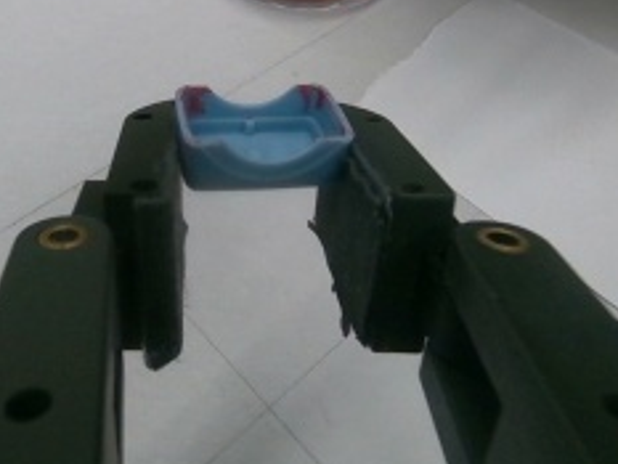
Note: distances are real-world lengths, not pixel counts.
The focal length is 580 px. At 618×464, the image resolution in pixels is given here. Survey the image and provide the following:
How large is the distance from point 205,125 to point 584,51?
0.647ft

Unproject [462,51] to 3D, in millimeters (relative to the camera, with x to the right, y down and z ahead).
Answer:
(60, -72, 239)

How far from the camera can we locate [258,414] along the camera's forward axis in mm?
149

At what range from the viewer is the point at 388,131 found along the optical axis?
10.9 cm

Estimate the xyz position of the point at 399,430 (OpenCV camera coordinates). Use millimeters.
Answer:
(22, 50, 154)

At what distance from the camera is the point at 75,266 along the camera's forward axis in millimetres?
69

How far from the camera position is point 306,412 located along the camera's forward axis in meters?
0.152

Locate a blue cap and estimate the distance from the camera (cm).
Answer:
(261, 136), 11.1 cm

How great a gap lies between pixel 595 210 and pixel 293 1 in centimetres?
13.7

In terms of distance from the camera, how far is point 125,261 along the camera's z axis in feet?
0.271

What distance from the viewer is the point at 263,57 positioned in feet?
0.727

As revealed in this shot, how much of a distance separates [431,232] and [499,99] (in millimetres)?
155

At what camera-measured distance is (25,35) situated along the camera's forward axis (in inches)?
8.22

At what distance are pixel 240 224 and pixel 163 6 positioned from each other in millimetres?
112

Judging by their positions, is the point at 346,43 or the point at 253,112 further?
the point at 346,43

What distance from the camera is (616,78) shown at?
0.797 feet

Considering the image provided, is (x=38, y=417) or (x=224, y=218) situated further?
(x=224, y=218)

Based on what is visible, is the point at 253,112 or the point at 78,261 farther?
the point at 253,112
